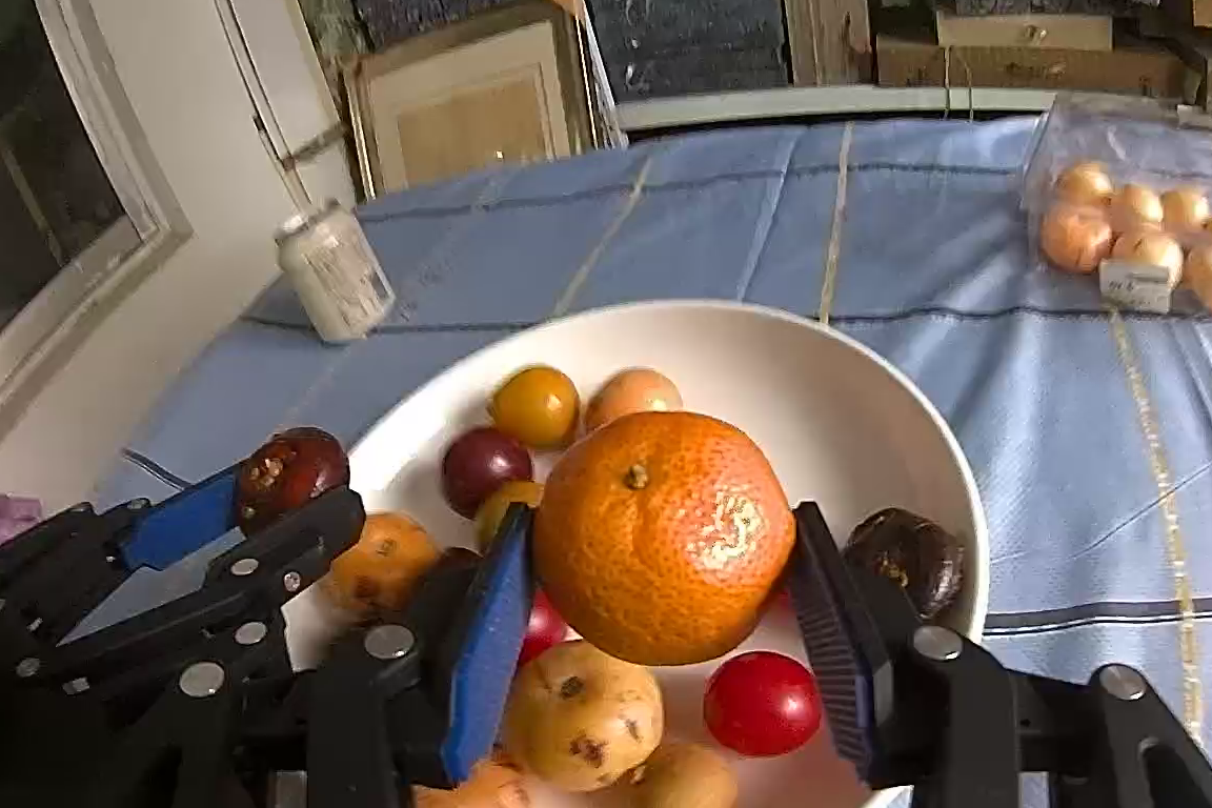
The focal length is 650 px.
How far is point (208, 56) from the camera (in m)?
1.045
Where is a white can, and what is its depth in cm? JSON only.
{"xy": [340, 281], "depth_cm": 39.6}
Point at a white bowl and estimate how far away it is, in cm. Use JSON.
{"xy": [848, 432], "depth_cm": 24.1}
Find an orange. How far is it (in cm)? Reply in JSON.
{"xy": [661, 538], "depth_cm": 9.7}
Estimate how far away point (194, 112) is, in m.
1.048
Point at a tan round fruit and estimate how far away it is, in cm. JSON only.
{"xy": [585, 713], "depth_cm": 14.8}
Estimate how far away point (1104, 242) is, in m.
0.279
